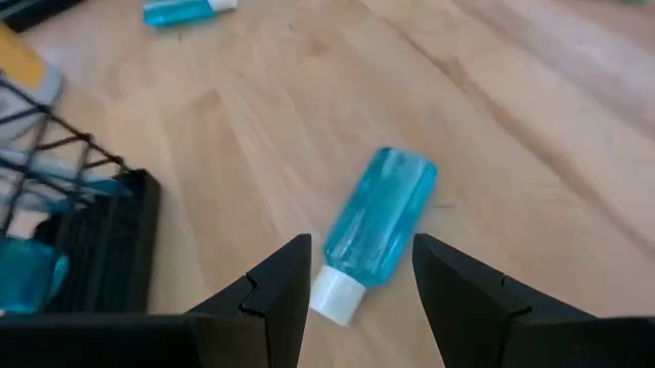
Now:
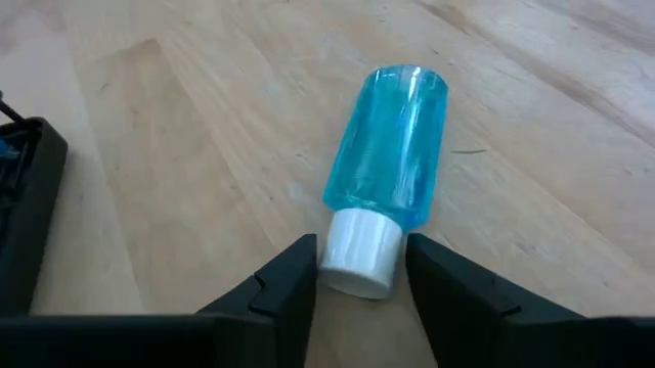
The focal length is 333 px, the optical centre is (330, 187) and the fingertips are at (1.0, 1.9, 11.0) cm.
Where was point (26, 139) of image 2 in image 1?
[136, 184]
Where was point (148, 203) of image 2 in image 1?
[214, 234]
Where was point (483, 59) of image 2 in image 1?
[473, 119]
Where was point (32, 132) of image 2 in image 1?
[140, 179]
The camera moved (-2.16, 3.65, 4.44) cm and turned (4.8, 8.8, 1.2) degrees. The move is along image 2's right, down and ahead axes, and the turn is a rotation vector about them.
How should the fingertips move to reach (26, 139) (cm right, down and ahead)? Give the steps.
In image 1: (136, 184)
Lens distortion: small
Without the rotation = (136, 184) rotated by (-4.8, -8.8, -1.2) degrees = (60, 218)
Disparity in y = 218 - 139 = 79 px
Pixels from centre = 218 - 187 = 31 px
Depth = (focal length * move down - pixels from centre * move ahead) / disparity = (333 * 3.65 - 31 * 4.44) / 79 = (1215.45 - 137.64) / 79 = 1077.81 / 79 = 13.6 cm
Right of the camera: about -12.6 cm
Down from the camera: about -2.0 cm
Offset = (right, down, depth) - fingertips = (-12.6, -2.0, 13.6) - (1.0, 1.9, 11.0) = (-13.6, -3.9, 2.6) cm
Between the fingers? no
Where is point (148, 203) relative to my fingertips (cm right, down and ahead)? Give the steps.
In image 1: (214, 234)
Lens distortion: small
Without the rotation = (214, 234) rotated by (-4.8, -8.8, -1.2) degrees = (152, 270)
Disparity in y = 270 - 203 = 67 px
Pixels from centre = 270 - 187 = 83 px
Depth = (focal length * move down - pixels from centre * move ahead) / disparity = (333 * 3.65 - 83 * 4.44) / 67 = (1215.45 - 368.52) / 67 = 846.93 / 67 = 12.6 cm
Right of the camera = (x - centre x) * depth / focal length = (148 - 330) * 12.6 / 333 = -6.9 cm
Down from the camera = (y - centre y) * depth / focal length = (203 - 187) * 12.6 / 333 = 0.6 cm
Offset = (right, down, depth) - fingertips = (-6.9, 0.6, 12.6) - (1.0, 1.9, 11.0) = (-7.9, -1.3, 1.6) cm
Between the fingers? no
